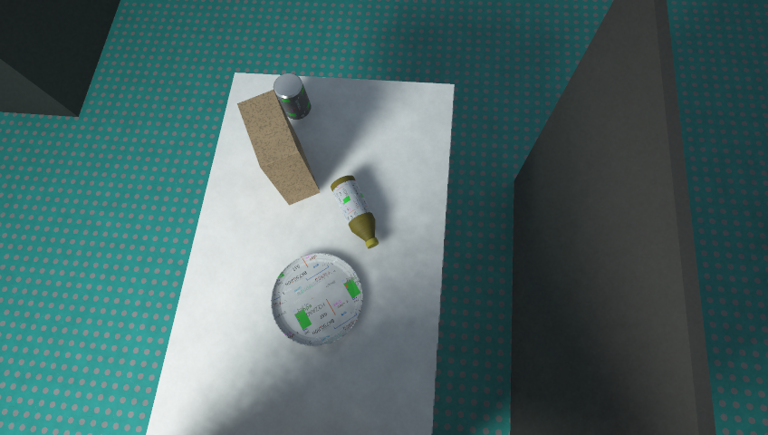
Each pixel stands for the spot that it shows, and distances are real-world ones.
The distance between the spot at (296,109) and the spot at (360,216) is 35 centimeters.
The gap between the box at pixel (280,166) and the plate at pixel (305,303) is 14 centimeters.
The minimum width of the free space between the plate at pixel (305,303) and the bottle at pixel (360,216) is 6 centimeters.
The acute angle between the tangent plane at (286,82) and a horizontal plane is 0°.
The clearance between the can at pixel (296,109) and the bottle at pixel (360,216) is 23 centimeters.
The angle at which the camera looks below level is 71°.
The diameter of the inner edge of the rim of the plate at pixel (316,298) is 21 centimeters.
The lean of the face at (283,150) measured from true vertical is 90°.
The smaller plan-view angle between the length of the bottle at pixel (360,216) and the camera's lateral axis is 64°.
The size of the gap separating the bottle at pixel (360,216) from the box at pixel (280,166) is 3 centimeters.
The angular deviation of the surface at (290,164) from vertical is 0°.
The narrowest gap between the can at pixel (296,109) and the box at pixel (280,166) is 6 centimeters.
